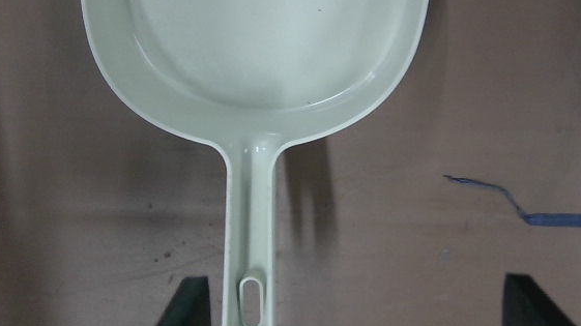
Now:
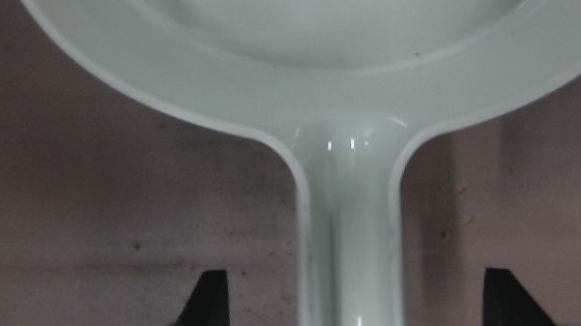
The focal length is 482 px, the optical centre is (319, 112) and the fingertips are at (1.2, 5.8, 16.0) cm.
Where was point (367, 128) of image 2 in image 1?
[264, 141]
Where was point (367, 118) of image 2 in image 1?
[265, 138]
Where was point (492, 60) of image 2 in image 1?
[338, 110]
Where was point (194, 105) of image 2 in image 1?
[183, 129]
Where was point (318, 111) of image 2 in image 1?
[244, 134]
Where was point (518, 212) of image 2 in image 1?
[369, 194]
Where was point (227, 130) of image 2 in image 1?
[197, 141]
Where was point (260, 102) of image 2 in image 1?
[216, 129]
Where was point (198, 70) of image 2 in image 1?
[187, 109]
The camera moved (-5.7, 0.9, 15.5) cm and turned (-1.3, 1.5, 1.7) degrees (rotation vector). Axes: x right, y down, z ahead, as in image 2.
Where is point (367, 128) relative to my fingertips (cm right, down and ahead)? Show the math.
In image 1: (264, 141)
Lens distortion: small
With the camera's turn undone = (264, 141) rotated by (1.3, -1.5, -1.7) degrees = (252, 132)
Parallax in x = 252 - 367 = -115 px
Pixels from centre = 252 - 319 = -67 px
Depth = (focal length × move right - pixels from centre × move ahead) / parallax = (482 × (-5.7) - (-67) × 15.5) / (-115) = (-2747.4 - (-1038.5)) / (-115) = -1708.9 / (-115) = 14.9 cm
Right of the camera = (x - centre x) × depth / focal length = (367 - 319) × 14.9 / 482 = 1.5 cm
Down from the camera = (y - centre y) × depth / focal length = (128 - 112) × 14.9 / 482 = 0.5 cm
From the fingertips = (right, down, depth) - fingertips = (1.5, 0.5, 14.9) - (1.2, 5.8, 16.0) = (0.3, -5.3, -1.1) cm
Between the fingers? no
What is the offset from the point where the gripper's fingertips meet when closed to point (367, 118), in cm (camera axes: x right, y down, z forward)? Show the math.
In image 1: (265, 138)
Lens distortion: small
With the camera's turn undone = (265, 138) rotated by (1.3, -1.5, -1.7) degrees = (253, 129)
Parallax in x = 253 - 367 = -114 px
Pixels from centre = 253 - 319 = -66 px
Depth = (focal length × move right - pixels from centre × move ahead) / parallax = (482 × (-5.7) - (-66) × 15.5) / (-114) = (-2747.4 - (-1023)) / (-114) = -1724.4 / (-114) = 15.1 cm
Right of the camera = (x - centre x) × depth / focal length = (367 - 319) × 15.1 / 482 = 1.5 cm
Down from the camera = (y - centre y) × depth / focal length = (118 - 112) × 15.1 / 482 = 0.2 cm
From the fingertips = (right, down, depth) - fingertips = (1.5, 0.2, 15.1) - (1.2, 5.8, 16.0) = (0.3, -5.6, -0.9) cm
Between the fingers? no
